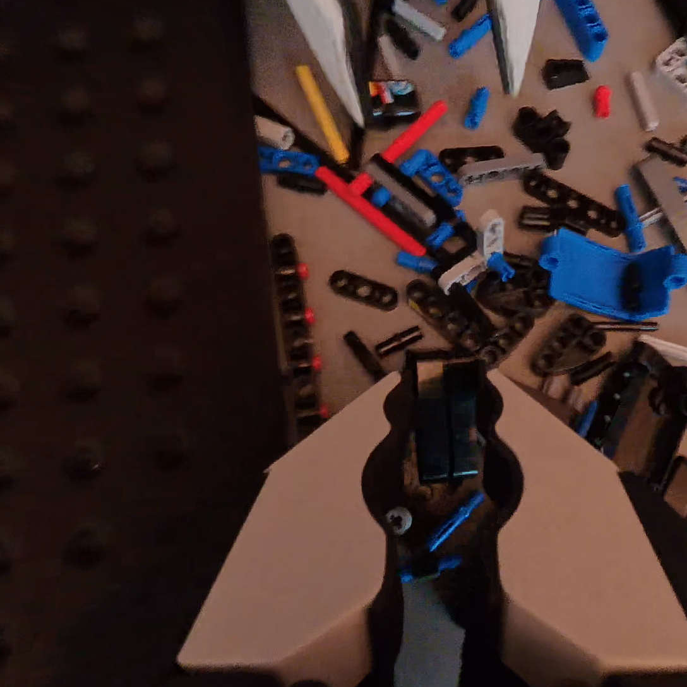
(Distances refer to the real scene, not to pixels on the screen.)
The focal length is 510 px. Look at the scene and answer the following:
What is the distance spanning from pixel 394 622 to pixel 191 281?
120 mm

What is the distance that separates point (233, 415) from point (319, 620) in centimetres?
9.2

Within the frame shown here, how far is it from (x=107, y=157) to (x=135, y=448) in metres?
0.09

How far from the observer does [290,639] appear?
63 mm

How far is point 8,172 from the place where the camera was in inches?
7.19

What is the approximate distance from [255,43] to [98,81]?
0.06 m

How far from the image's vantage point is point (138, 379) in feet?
0.51

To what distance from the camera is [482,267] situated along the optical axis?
16.4 centimetres

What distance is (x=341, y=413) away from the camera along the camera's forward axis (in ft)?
0.36

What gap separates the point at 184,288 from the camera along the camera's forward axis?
0.16 m

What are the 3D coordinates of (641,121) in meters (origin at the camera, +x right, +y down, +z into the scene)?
(0.112, -0.083, 0.187)

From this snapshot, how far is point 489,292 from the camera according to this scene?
0.17 meters

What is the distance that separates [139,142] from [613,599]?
178 mm

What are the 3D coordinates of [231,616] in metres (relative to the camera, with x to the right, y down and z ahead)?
(-0.015, 0.037, 0.067)

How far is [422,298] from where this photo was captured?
0.559 feet

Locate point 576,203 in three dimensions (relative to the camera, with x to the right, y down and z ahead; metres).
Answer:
(0.085, -0.050, 0.180)

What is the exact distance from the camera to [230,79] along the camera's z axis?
0.619ft
